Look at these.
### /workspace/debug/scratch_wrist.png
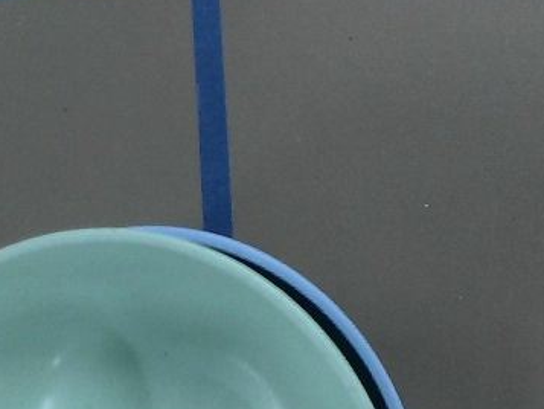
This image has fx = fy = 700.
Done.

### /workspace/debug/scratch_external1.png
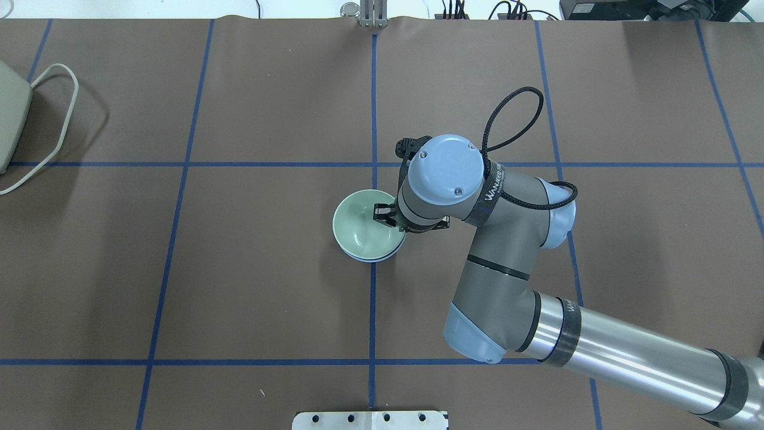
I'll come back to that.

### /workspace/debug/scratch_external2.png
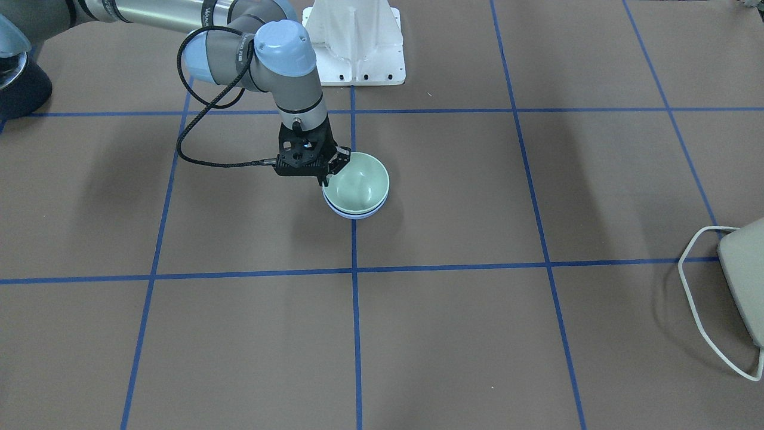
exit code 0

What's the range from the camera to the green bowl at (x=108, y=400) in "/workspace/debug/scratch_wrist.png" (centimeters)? 21.3 cm
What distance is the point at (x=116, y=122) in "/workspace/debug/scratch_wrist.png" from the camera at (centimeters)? 24.6 cm
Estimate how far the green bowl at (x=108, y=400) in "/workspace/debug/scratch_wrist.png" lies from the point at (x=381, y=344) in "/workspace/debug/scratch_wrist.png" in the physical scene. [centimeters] 8.3 cm
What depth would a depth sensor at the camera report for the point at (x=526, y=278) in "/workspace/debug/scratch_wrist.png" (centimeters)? 21.6 cm
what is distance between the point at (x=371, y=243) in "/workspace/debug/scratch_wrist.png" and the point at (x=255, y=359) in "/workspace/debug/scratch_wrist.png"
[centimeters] 5.4 cm
